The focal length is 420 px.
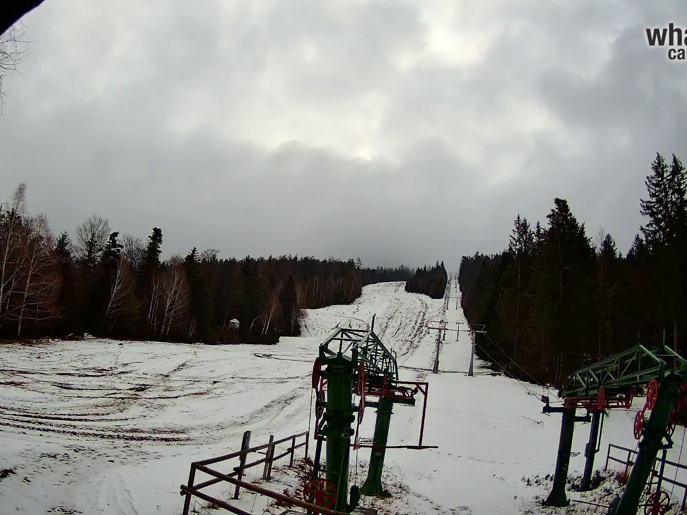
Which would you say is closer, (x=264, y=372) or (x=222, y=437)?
(x=222, y=437)

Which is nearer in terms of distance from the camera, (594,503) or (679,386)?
(679,386)

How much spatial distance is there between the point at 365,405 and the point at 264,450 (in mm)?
8554

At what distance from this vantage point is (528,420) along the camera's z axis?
97.0 ft

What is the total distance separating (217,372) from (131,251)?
42467mm

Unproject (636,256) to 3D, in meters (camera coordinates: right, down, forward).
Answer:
(39.30, -0.15, 60.09)

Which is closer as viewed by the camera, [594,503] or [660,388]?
[660,388]

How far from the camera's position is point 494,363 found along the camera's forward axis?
2083 inches

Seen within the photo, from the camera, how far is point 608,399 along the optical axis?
15.3 meters

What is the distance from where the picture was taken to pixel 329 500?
421 inches

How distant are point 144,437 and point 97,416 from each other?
3.69 m

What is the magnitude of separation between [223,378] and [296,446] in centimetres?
1657

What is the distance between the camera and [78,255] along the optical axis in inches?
2168

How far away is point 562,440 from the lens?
16.3m

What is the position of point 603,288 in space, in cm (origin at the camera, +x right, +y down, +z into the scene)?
(2385, 285, 4096)

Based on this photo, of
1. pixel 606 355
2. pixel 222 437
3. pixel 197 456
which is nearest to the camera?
pixel 197 456

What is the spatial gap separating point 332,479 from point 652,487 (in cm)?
1499

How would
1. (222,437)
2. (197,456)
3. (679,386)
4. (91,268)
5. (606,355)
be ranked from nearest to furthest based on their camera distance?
(679,386)
(197,456)
(222,437)
(606,355)
(91,268)

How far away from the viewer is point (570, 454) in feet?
53.2

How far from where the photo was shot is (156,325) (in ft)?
172

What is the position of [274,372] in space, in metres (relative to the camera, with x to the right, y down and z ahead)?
(-6.51, 10.72, 39.04)

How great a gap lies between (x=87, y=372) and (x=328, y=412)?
25.0 meters

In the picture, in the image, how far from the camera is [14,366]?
2594cm
